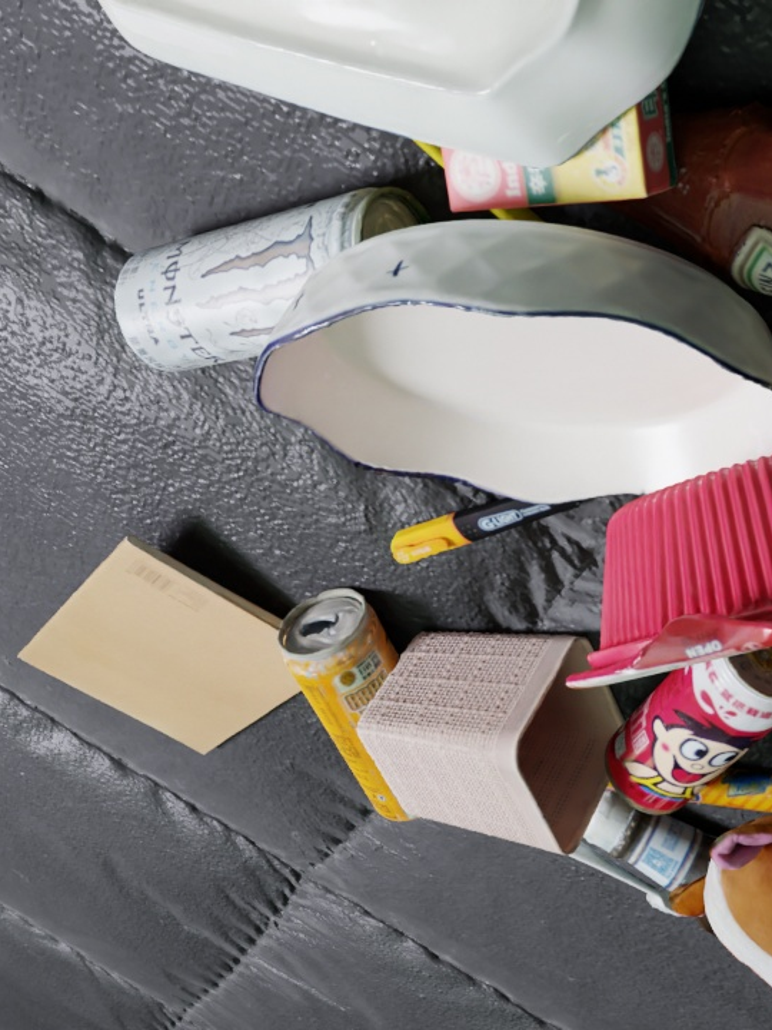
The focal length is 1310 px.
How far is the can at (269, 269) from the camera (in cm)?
56.9
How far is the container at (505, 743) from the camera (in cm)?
71.5
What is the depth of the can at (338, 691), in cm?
77.2
